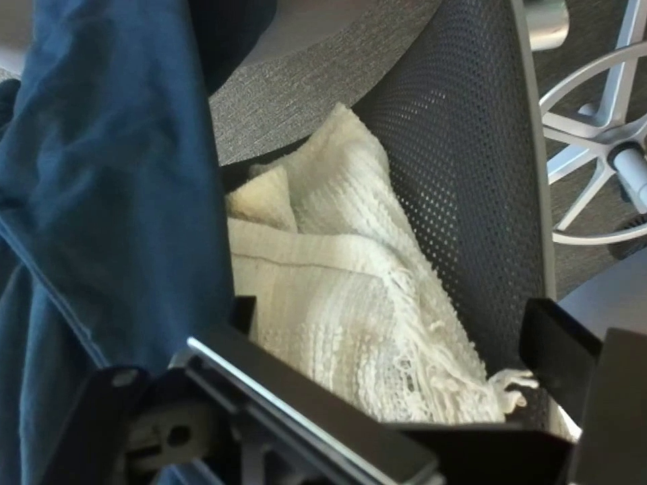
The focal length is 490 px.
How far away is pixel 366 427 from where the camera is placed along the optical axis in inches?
3.35

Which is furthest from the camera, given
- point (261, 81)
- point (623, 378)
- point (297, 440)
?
point (261, 81)

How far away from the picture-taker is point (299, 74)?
115.8 centimetres

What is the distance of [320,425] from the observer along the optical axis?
0.085 m

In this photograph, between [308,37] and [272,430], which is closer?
[272,430]

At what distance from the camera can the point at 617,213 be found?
1.265m

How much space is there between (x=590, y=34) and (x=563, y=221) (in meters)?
0.424

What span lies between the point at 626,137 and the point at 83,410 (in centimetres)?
121.8

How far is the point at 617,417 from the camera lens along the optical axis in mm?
92

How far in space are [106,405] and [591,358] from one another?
4.50 inches

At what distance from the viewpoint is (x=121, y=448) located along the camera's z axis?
0.271 ft

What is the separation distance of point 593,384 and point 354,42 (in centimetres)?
112.3

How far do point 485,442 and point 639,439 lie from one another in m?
0.024

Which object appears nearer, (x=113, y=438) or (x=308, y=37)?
(x=113, y=438)

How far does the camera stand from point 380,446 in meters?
0.078

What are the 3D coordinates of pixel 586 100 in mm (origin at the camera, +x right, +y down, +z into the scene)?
(597, -325, 1161)

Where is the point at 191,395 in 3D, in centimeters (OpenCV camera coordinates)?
(-2.9, 3.4, 10.8)

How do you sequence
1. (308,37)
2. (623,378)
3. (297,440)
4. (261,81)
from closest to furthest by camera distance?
(297,440)
(623,378)
(308,37)
(261,81)

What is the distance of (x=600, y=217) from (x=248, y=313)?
134.1 cm

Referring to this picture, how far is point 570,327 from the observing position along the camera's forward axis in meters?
0.141

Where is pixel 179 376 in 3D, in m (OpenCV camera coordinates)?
(-0.033, 0.031, 0.112)

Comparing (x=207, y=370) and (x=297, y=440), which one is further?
(x=207, y=370)

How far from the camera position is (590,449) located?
0.080 metres
